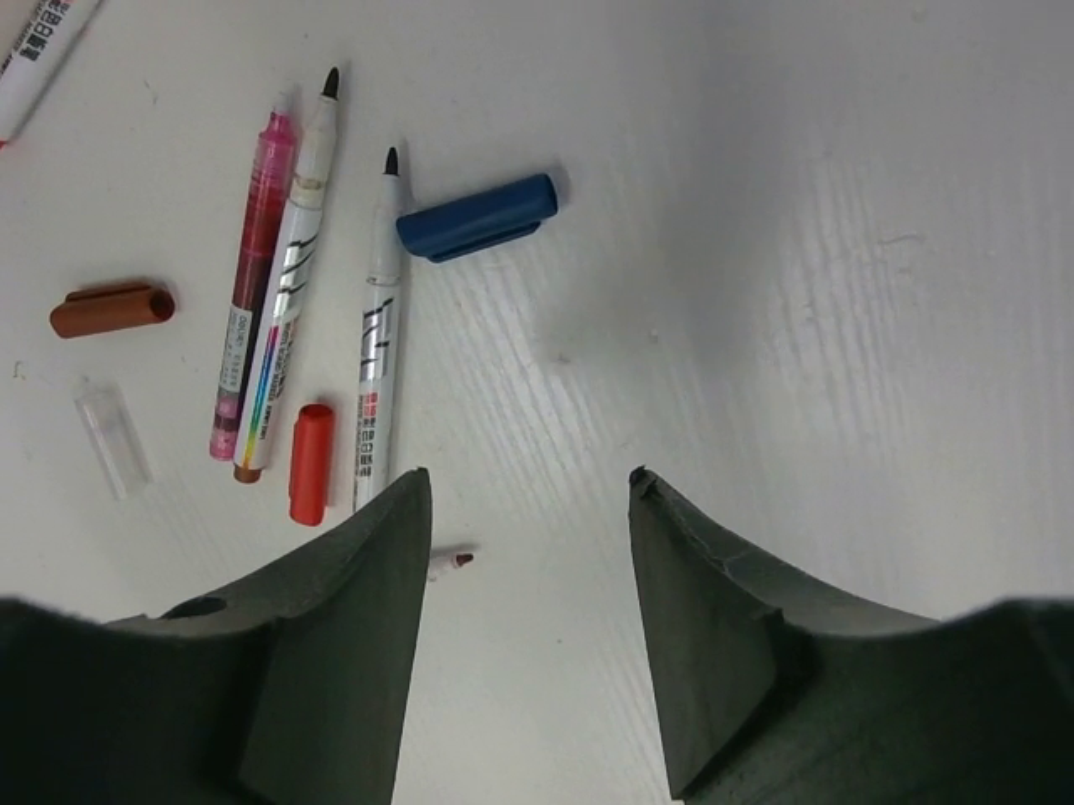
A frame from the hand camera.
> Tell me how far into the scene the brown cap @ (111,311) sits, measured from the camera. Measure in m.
It's about 0.207 metres away.
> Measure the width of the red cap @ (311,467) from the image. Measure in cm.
1.3 centimetres, roughly.
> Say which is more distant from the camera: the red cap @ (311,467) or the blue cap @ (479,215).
I think the red cap.
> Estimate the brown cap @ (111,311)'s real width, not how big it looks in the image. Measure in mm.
Best guess: 16 millimetres.
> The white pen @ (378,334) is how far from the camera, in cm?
Looks like 19.0 centimetres.
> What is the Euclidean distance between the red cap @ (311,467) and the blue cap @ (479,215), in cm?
About 10.1 centimetres.
